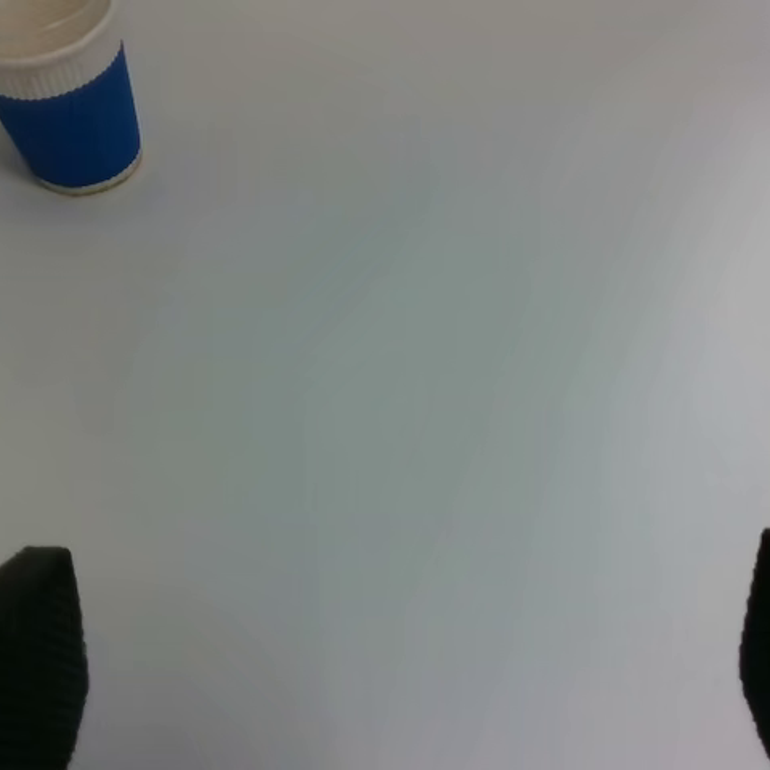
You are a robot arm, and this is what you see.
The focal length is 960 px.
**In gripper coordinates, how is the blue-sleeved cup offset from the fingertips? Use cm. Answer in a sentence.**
Along the gripper's own axes, the blue-sleeved cup is offset from the fingertips by 14.7 cm to the left, 4.6 cm up and 33.5 cm forward.

